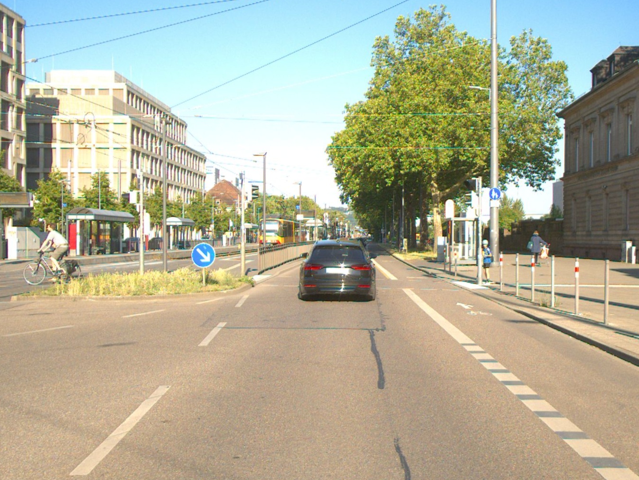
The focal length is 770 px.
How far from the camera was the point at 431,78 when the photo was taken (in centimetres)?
5495

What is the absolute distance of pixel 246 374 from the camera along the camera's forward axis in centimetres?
877

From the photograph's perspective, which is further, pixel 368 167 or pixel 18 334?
pixel 368 167

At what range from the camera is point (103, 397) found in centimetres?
762

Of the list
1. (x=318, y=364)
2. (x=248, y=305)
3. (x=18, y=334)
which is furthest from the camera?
(x=248, y=305)

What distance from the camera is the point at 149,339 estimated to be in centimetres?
1164

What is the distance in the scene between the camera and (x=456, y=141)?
2162 inches

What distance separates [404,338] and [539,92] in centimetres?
4805

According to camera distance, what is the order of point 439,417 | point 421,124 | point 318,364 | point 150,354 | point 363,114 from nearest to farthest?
point 439,417
point 318,364
point 150,354
point 421,124
point 363,114

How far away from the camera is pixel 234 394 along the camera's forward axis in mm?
7665

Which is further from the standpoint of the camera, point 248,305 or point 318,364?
point 248,305

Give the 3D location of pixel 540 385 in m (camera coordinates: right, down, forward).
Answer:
(2.40, 1.51, 8.24)

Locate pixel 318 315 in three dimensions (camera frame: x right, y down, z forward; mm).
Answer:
(-14, 1437, 15363)

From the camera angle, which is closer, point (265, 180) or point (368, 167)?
point (265, 180)

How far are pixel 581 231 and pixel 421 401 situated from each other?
45129mm

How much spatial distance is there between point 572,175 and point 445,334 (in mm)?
41635

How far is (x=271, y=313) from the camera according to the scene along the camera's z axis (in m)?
15.7

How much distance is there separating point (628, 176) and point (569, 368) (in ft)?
113

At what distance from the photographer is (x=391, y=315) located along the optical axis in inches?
611

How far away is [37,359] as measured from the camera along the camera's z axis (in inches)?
386

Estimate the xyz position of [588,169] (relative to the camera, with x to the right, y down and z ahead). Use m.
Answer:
(16.84, -4.18, 47.26)

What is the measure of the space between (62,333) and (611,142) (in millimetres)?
39091

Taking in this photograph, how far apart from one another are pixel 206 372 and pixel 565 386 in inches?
159
